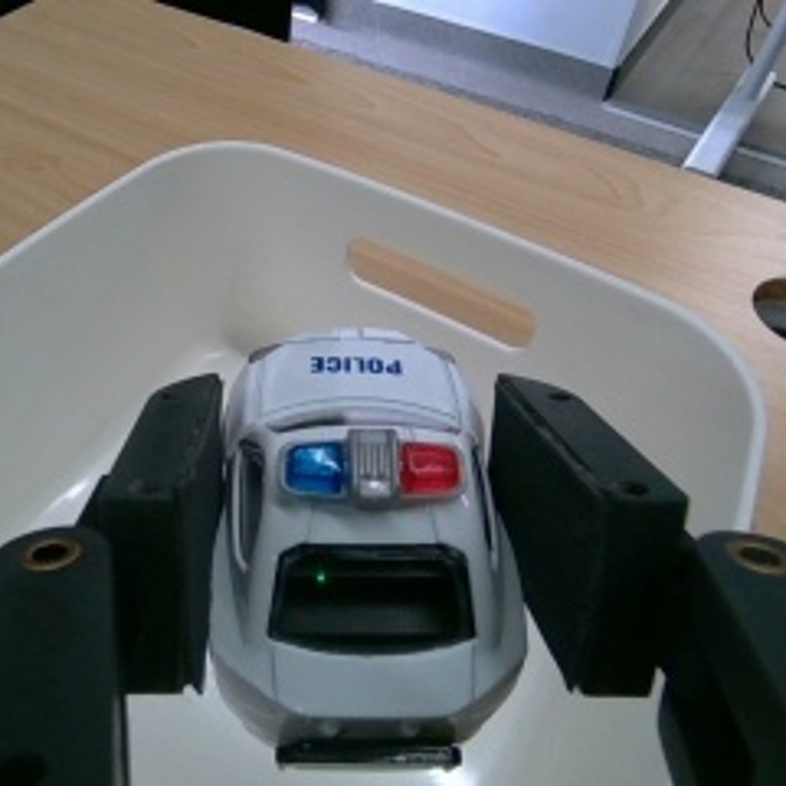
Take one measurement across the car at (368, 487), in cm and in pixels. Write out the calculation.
Real size ≈ 5.0 cm
Opposite edges: (368, 329), (368, 738)
Size in the image = 738 - 329 = 409 px
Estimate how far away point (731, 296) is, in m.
0.33
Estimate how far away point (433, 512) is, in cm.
7.9
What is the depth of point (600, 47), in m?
1.54
